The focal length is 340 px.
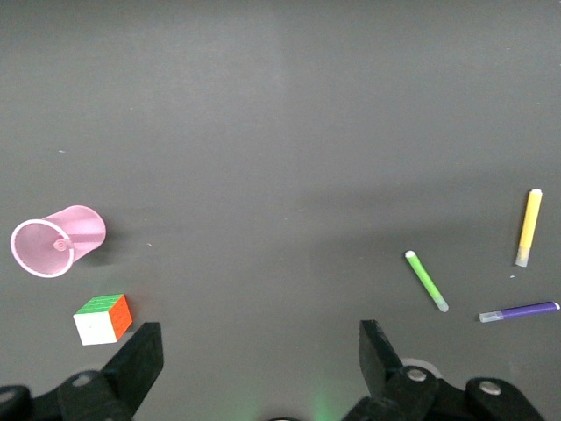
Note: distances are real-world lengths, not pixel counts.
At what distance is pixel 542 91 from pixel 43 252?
78.8 centimetres

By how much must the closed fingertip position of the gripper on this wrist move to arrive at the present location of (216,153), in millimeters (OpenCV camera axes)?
(-96, -158, 373)

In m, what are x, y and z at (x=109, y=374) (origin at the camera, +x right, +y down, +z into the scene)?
(-0.059, 0.054, 0.114)

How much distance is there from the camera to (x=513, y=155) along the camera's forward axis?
52.2 cm

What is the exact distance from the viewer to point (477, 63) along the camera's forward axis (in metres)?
0.489

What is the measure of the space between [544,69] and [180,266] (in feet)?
2.109

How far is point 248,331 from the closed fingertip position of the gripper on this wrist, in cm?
49.0

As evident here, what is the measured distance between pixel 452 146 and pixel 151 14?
48.8cm

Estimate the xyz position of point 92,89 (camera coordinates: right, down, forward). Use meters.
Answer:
(-0.292, -0.192, 0.515)

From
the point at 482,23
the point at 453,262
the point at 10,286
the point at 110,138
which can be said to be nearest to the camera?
the point at 482,23

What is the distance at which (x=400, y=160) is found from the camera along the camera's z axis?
53.1 cm

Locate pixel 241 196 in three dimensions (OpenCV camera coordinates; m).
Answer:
(-0.068, -0.030, 0.555)

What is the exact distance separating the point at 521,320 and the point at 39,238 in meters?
0.816

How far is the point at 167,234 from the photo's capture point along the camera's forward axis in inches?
22.72

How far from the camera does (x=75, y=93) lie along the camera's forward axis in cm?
51.8

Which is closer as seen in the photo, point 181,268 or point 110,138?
point 110,138

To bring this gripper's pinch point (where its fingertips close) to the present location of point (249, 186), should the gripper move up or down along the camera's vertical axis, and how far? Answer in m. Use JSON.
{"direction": "up", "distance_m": 0.107}

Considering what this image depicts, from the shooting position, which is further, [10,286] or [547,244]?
[10,286]

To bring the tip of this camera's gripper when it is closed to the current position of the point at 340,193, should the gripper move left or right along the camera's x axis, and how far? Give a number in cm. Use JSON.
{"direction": "right", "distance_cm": 10.3}

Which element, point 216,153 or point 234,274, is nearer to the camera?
point 216,153

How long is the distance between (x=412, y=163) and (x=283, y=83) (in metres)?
0.234

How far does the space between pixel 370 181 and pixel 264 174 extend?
169 mm

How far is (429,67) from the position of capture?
0.492m

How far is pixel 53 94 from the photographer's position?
519 millimetres

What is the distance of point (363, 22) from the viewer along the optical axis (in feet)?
1.571

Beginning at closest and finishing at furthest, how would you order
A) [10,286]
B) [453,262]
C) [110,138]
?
[110,138] → [453,262] → [10,286]

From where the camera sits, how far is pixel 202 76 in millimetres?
506
